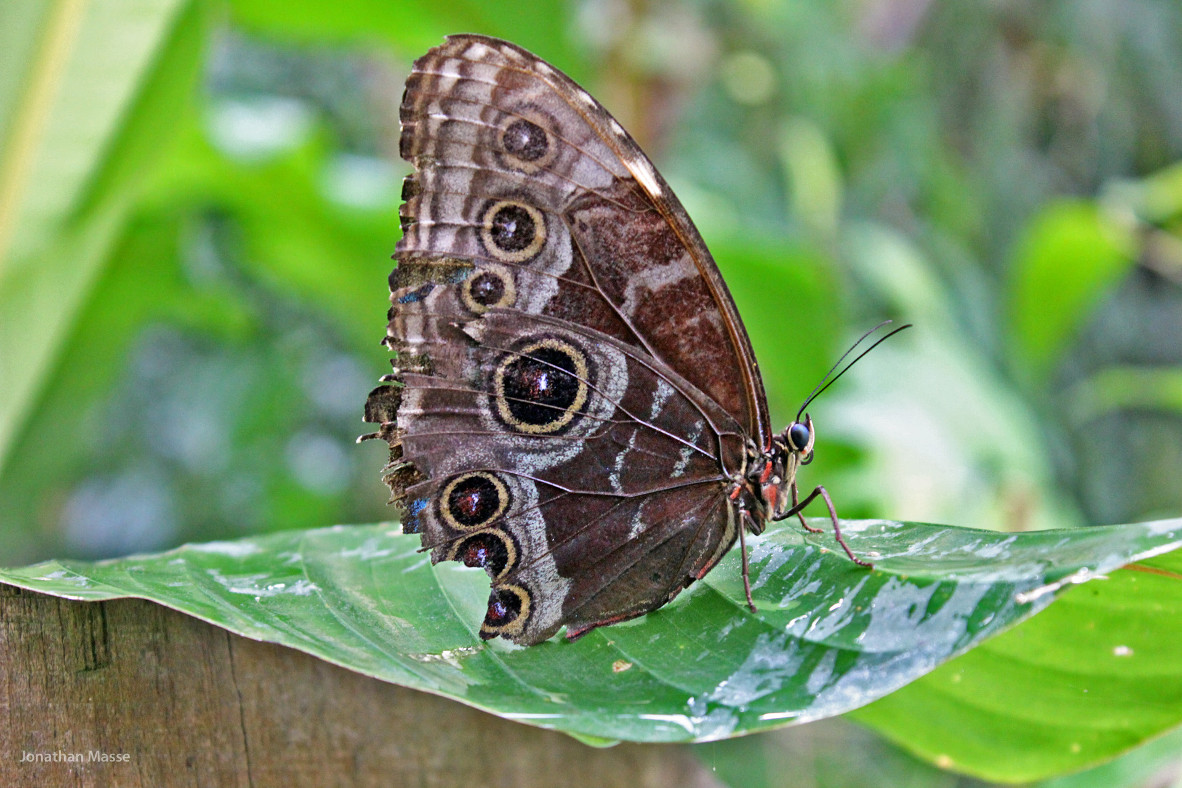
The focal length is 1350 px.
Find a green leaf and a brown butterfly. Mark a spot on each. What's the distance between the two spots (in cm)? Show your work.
Green leaf: pixel (1062, 277), depth ≈ 41.3 cm
Brown butterfly: pixel (566, 357), depth ≈ 19.9 cm
Gap across the image ≈ 15.1 cm
Depth gap = 41.3 - 19.9 = 21.4 cm
Total distance = √(gap across the image² + depth gap²) = √(15.1² + 21.4²) = 26.2 cm
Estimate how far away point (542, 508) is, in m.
0.20
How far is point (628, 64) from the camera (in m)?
0.45
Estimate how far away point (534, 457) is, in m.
0.20
